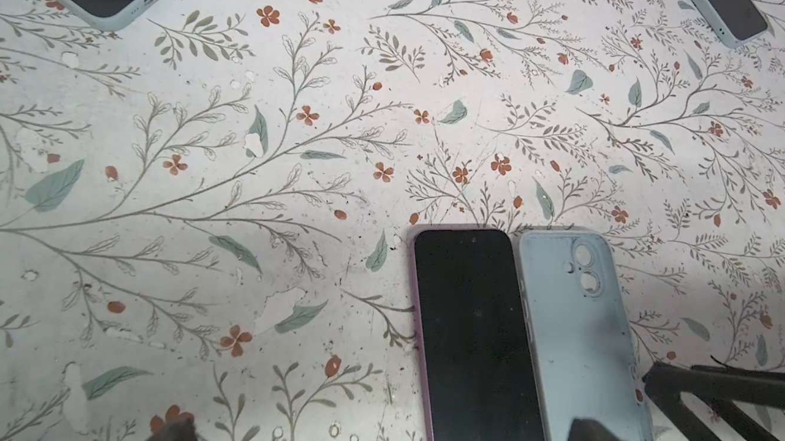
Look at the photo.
In the direction the gripper is pointing, how far off is the light-blue phone case near (576, 319)?
roughly 5.9 inches
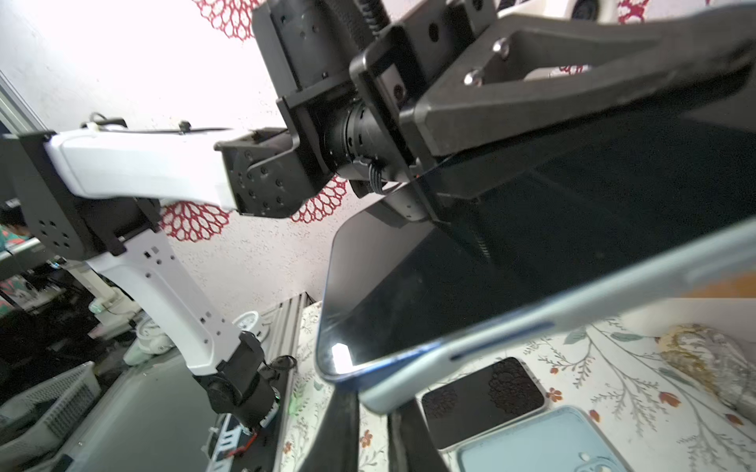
In the direction the gripper is pointing, how far off is the phone near (494, 395)?
roughly 6.2 inches
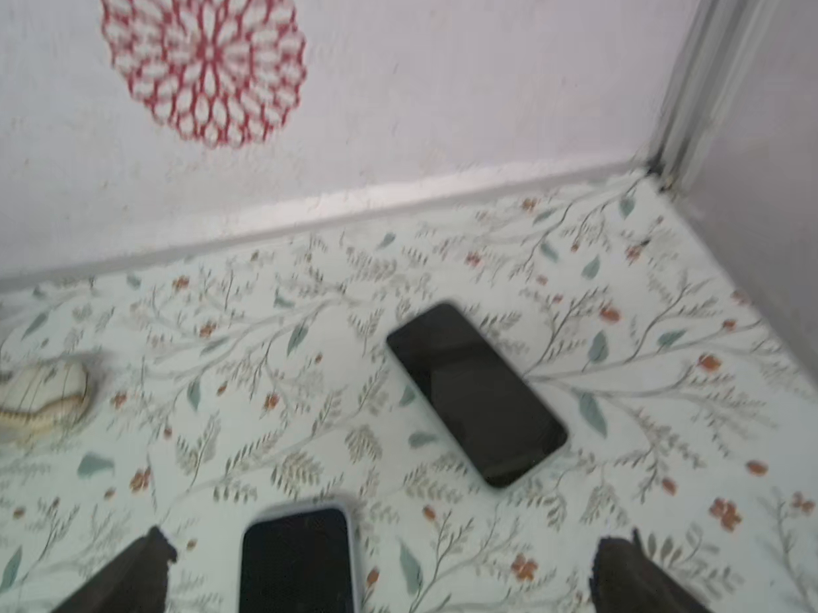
In the direction the gripper is pointing, how far off is the phone near (496, 417)?
roughly 7.7 inches
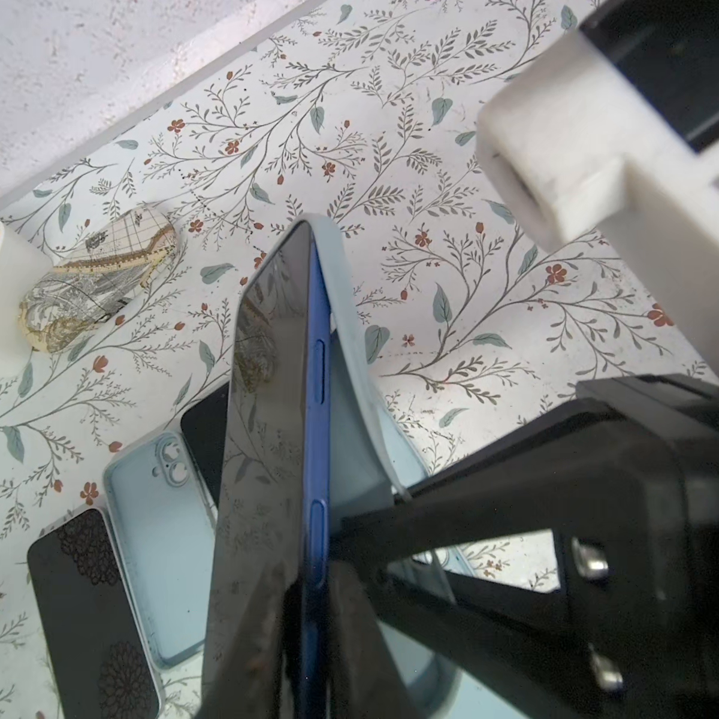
In the direction the gripper is pointing, how far off is the blue-edged phone near (289, 520)?
roughly 0.6 inches
